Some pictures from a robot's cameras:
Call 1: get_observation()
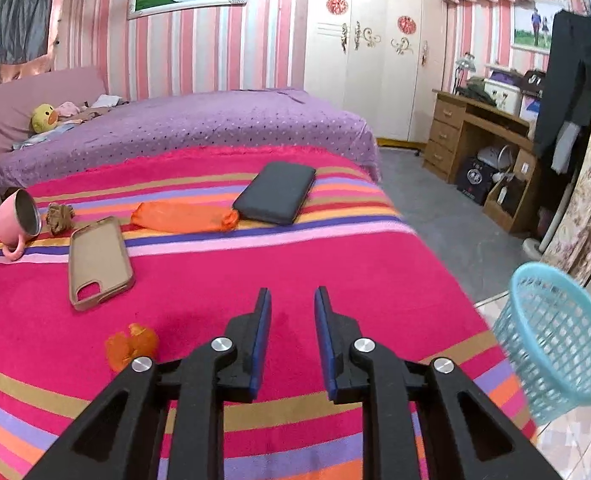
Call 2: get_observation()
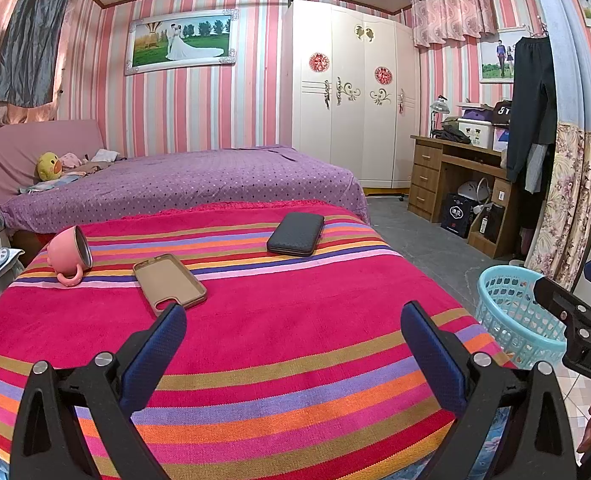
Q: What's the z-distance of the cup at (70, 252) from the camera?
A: ~11.8 in.
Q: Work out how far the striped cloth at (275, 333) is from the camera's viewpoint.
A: ~10.4 in.
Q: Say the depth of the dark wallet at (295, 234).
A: ~18.4 in.
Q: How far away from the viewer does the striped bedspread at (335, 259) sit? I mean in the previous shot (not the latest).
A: ~10.3 in.
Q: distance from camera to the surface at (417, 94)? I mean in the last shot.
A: ~99.3 in.
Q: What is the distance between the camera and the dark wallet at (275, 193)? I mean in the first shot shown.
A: ~13.2 in.
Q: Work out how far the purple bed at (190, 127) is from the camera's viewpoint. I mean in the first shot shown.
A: ~35.9 in.
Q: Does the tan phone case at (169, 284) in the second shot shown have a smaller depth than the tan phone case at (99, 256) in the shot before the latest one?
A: No.
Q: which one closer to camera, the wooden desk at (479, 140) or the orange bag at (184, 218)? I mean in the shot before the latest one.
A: The orange bag.
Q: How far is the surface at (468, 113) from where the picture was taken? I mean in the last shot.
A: ~69.5 in.
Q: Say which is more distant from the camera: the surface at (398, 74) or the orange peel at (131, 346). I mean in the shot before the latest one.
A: The surface at (398, 74).
